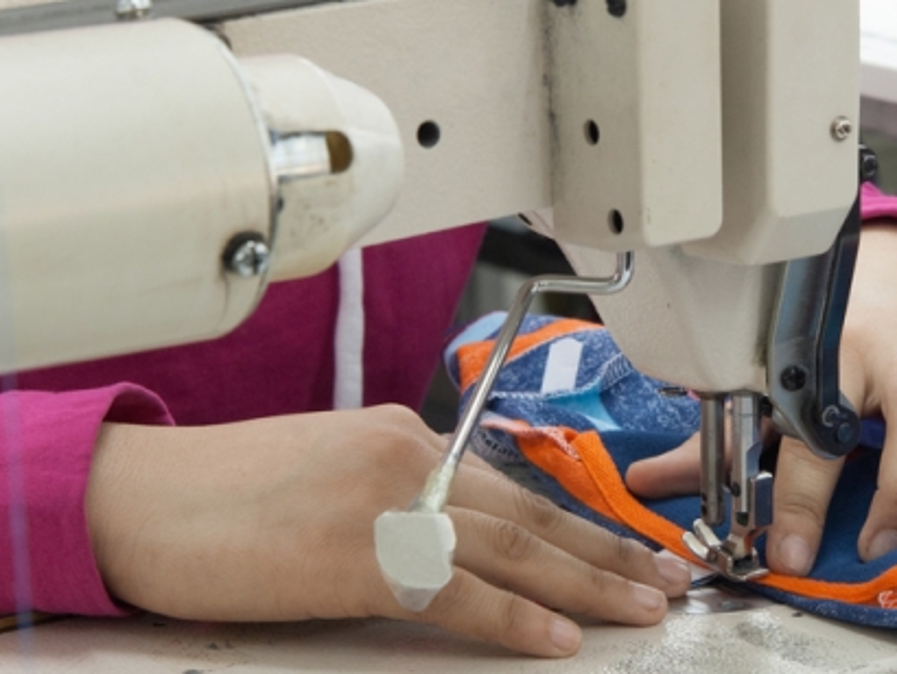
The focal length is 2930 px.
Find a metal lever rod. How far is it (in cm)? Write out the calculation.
Location: (499, 359)
Endpoints: (410, 508), (624, 252)
Size in the image = sqrt((624 - 410)^2 + (508 - 252)^2) = 334 px
Real size: about 9.0 cm
Distance = focal length * real size / size in the image = 2930 * 9.0 / 334 = 79.0 cm
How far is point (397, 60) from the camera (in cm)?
83.1
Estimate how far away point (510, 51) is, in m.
0.852
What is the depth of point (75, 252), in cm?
70.5
